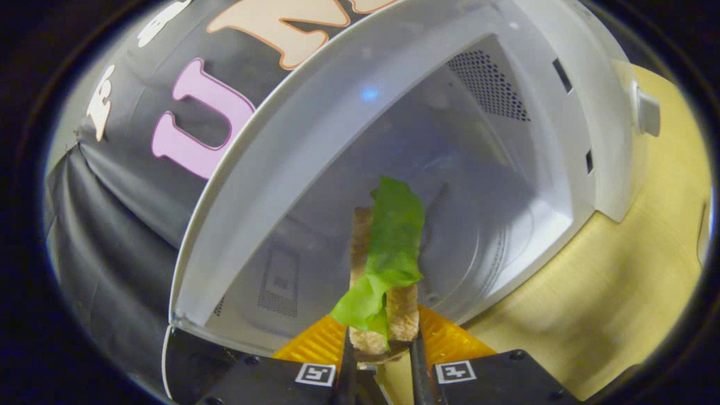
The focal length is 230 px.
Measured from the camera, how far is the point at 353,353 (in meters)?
0.086

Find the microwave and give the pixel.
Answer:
[420,129]

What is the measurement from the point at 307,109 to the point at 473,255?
20.0cm

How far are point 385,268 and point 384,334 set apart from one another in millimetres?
39

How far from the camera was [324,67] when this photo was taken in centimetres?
5.9

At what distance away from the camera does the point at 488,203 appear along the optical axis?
0.681ft

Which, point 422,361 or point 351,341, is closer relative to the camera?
point 422,361

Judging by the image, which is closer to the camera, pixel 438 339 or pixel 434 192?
pixel 438 339

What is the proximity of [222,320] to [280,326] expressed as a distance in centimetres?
6.4

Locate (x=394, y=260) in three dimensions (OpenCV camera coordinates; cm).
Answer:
(1.7, 3.2, 10.5)

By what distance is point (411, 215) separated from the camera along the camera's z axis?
0.116 metres

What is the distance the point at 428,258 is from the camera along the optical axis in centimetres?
22.7

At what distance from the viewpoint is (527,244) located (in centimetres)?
15.5

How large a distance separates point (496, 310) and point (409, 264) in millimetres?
164

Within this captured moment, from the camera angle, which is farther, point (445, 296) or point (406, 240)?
point (445, 296)

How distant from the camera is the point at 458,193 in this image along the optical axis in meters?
0.244

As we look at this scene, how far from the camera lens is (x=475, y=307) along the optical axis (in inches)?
6.38

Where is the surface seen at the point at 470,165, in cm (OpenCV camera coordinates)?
(13.4, -5.3, 24.7)
